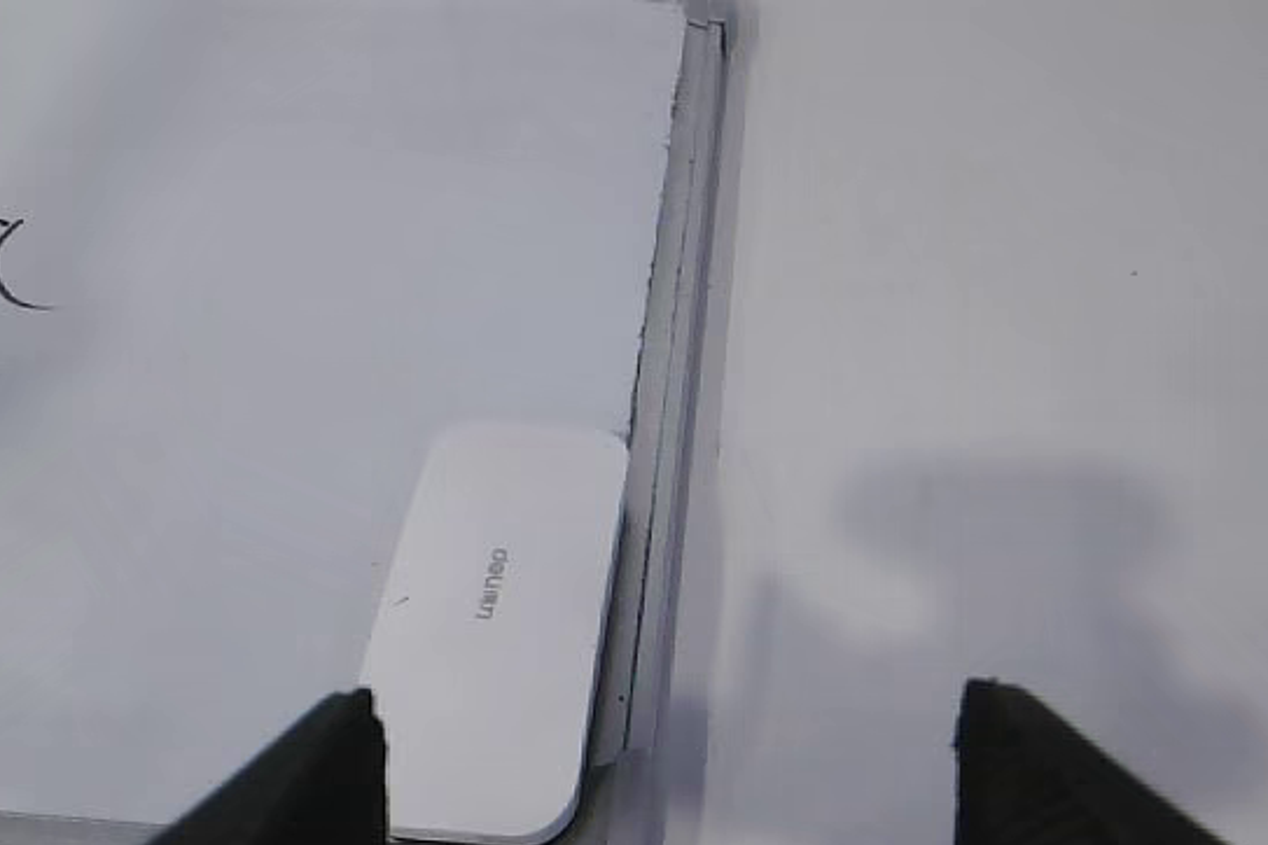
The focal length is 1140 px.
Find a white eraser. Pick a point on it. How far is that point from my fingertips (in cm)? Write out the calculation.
Where the fingertips would meet: at (664, 757), depth ≈ 12.1 cm
White eraser: at (479, 664), depth ≈ 29.7 cm
Forward = object depth − fingertip depth = 29.7 − 12.1 = 17.6 cm
Right of the fingertips ≈ -5.0 cm
Down from the fingertips ≈ 1.3 cm
Distance = √(forward² + right² + down²) = √(17.6² + (-5.0)² + 1.3²) = 18.3 cm
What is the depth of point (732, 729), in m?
0.329
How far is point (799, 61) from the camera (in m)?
0.527
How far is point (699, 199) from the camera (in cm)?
45.8
